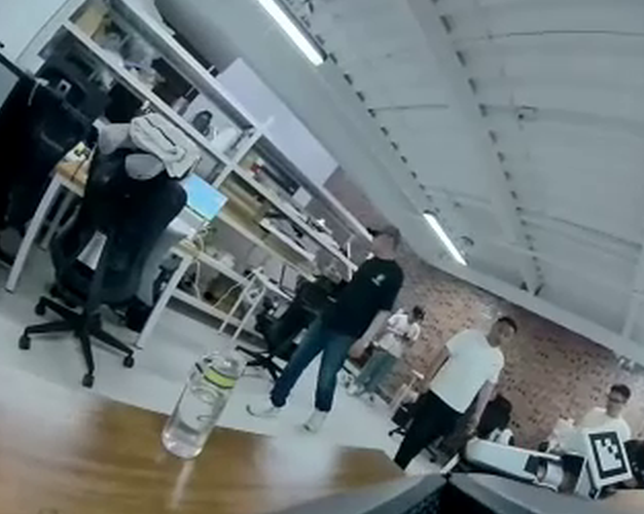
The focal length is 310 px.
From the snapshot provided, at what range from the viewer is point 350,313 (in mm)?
2760

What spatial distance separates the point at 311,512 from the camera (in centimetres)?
6.9

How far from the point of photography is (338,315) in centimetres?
279.2

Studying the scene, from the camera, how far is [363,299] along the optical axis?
2.759m
